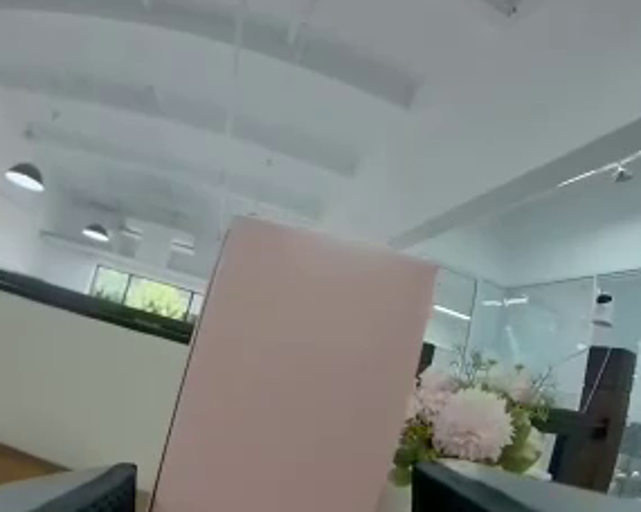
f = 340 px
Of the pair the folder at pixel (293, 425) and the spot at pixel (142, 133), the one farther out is the spot at pixel (142, 133).
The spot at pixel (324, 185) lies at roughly 15.5 feet from the camera.
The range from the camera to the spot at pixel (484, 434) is 0.8 feet.
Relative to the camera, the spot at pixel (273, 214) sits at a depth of 17.3 feet.
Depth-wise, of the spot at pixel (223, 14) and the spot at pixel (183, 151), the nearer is the spot at pixel (223, 14).
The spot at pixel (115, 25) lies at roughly 8.7 feet from the camera.
